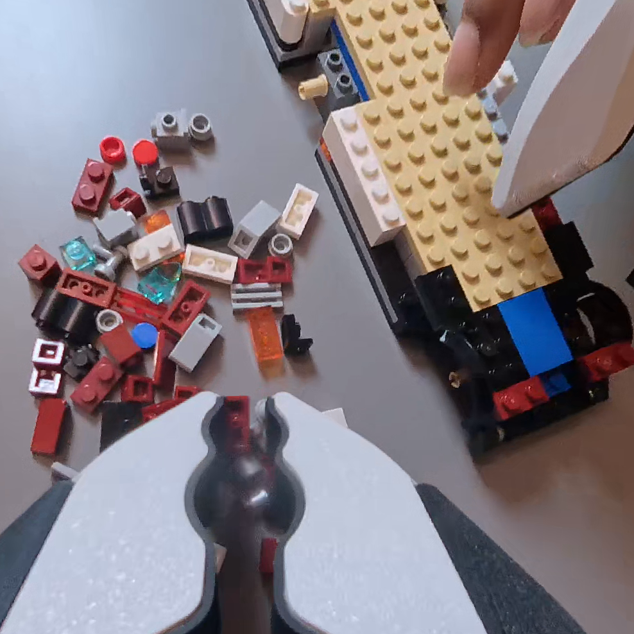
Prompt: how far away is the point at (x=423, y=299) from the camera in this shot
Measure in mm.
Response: 165 mm

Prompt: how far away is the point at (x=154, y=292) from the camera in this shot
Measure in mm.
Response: 157 mm

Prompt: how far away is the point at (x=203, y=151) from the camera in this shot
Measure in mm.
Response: 183 mm

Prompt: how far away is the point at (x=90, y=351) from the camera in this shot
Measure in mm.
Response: 146 mm

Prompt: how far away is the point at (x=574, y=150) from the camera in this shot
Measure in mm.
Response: 131 mm

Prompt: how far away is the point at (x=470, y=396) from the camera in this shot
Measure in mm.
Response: 162 mm

